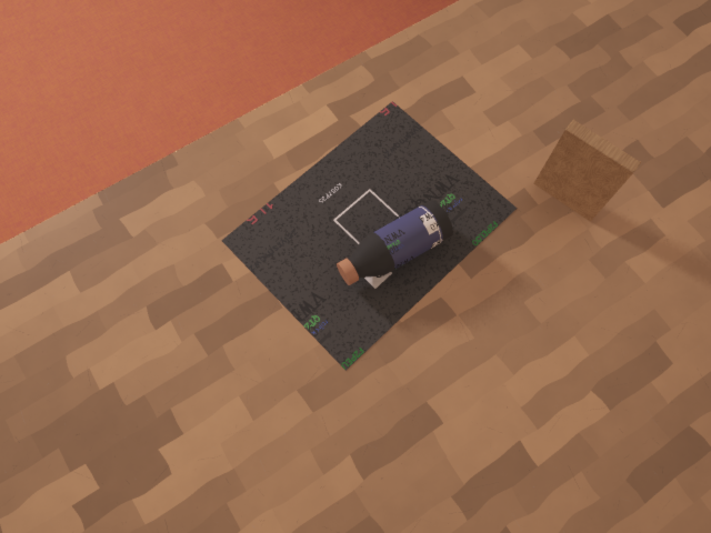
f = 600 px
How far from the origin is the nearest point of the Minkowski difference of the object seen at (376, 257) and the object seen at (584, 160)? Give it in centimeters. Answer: 14.3 centimeters
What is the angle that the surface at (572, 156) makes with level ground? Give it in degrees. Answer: 90 degrees
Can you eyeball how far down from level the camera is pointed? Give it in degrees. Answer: 69 degrees
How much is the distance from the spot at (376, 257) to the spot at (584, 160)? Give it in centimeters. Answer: 26.4 centimeters
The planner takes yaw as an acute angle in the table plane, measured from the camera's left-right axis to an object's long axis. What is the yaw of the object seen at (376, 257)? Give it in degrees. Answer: 32 degrees
